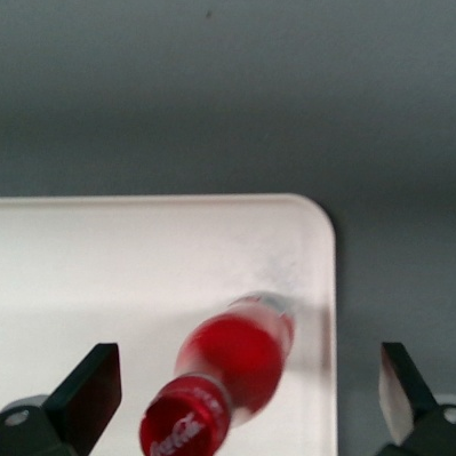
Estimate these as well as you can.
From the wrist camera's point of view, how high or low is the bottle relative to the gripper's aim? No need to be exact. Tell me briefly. Roughly 2 cm down.
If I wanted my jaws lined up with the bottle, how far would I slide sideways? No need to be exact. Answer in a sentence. I'd say 1 cm left.
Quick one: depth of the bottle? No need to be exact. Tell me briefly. Maybe 19 cm.
